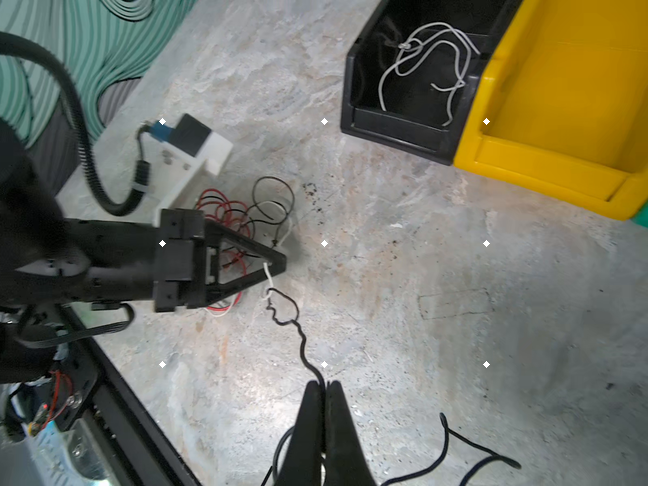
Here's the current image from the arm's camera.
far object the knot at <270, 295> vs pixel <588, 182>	The knot at <270, 295>
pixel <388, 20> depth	269 millimetres
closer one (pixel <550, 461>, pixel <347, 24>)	Pixel <550, 461>
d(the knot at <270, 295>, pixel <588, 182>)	276 millimetres
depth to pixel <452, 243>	246 millimetres
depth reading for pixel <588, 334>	197 millimetres
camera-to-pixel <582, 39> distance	253 millimetres
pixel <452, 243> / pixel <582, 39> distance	219 millimetres
